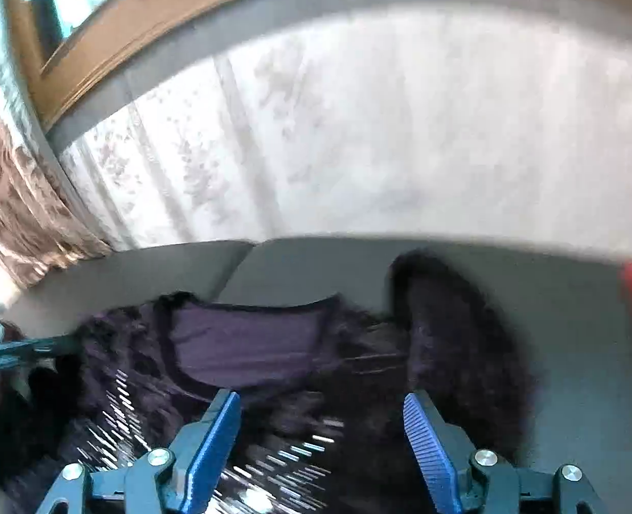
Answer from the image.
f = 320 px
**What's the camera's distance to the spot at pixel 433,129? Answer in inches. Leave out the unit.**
12

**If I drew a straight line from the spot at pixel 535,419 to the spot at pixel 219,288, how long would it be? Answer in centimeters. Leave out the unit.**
34

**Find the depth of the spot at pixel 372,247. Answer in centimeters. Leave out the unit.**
35

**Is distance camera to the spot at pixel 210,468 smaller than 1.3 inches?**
nope

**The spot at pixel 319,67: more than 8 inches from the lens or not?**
yep

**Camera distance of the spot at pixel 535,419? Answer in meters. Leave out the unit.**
0.15

